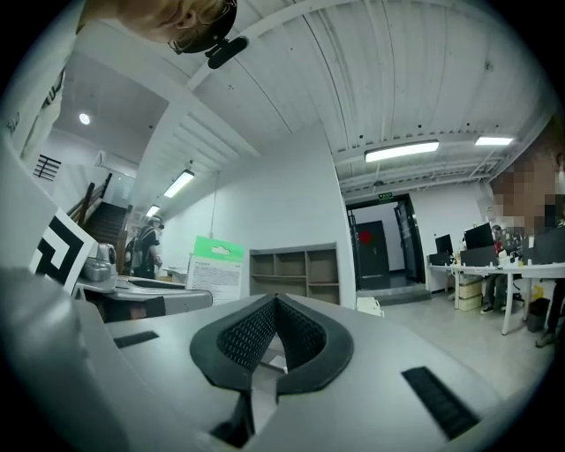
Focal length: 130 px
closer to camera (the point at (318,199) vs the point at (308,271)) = point at (308,271)
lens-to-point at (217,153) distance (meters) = 1.88
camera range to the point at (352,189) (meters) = 3.02
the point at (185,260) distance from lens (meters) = 2.24
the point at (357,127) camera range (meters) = 1.45
